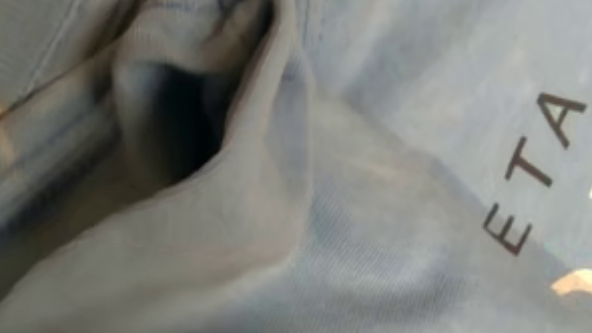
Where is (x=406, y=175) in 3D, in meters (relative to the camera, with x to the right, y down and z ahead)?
(0.024, 0.002, 0.148)

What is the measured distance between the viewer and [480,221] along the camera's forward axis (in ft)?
0.537

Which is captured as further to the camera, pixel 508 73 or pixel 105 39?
pixel 508 73

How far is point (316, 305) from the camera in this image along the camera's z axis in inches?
5.31

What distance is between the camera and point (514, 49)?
16.3cm

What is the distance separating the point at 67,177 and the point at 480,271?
92 millimetres

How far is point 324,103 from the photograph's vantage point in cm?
14.1

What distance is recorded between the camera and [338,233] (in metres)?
0.137

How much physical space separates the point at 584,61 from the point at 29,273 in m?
0.140

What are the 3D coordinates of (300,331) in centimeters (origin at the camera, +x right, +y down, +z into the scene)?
(0.1, 3.4, 13.4)

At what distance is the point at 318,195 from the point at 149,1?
0.168 feet

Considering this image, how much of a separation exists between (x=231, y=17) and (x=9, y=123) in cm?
4.7

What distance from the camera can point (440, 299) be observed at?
0.143m

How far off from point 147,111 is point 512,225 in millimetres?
97

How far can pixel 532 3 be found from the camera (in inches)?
6.44

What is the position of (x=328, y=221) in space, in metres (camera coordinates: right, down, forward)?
(0.006, 0.012, 0.136)

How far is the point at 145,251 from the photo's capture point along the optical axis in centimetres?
11.7

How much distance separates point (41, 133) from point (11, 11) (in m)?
0.023

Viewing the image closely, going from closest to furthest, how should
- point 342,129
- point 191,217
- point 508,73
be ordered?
point 191,217 → point 342,129 → point 508,73

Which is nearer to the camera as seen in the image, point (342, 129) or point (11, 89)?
point (11, 89)

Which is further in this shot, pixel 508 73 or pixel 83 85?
pixel 508 73

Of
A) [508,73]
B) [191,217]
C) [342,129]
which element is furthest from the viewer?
[508,73]

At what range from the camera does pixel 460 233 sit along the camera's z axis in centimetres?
15.1
